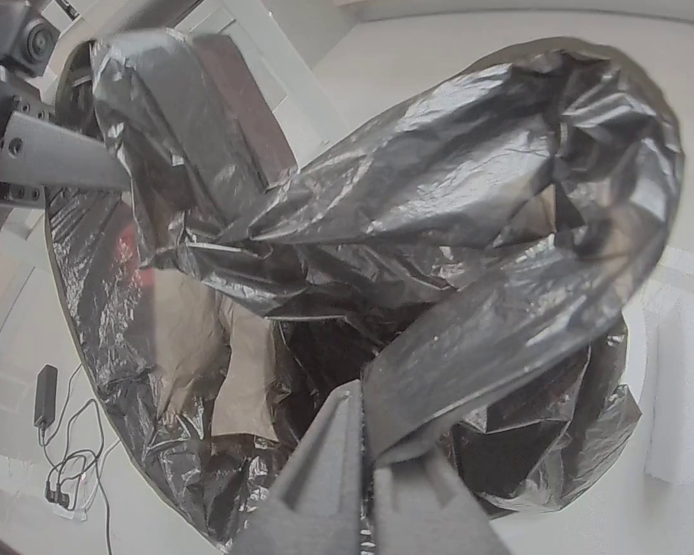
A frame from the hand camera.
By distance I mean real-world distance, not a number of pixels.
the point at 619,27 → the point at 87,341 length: 37.3 inches
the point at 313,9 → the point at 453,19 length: 18.3 inches
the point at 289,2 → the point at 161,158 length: 41.9 inches
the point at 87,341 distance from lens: 4.8 inches
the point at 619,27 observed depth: 17.4 inches
